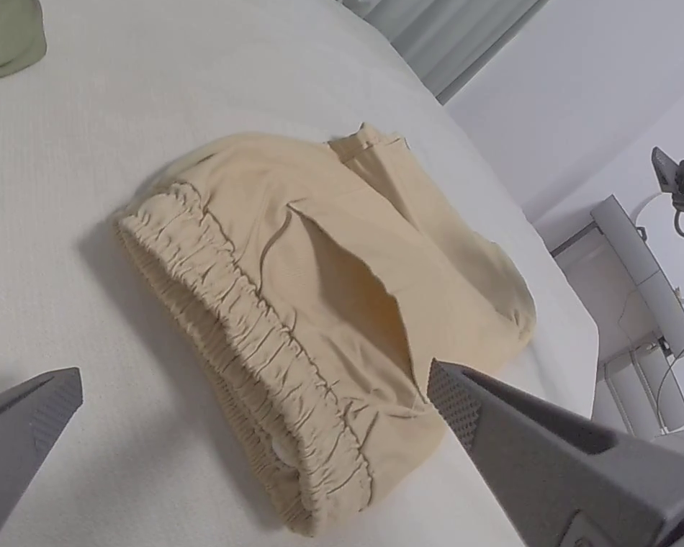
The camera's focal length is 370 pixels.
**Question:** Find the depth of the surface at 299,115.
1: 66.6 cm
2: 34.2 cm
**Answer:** 2

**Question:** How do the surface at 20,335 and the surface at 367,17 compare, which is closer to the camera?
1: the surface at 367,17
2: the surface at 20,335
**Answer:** 2

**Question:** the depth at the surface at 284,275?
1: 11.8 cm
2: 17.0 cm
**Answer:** 2

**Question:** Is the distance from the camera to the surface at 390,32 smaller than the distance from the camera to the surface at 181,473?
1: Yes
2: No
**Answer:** 2

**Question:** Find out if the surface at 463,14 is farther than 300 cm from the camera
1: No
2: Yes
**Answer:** 1

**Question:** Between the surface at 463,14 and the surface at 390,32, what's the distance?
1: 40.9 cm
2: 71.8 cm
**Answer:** 1

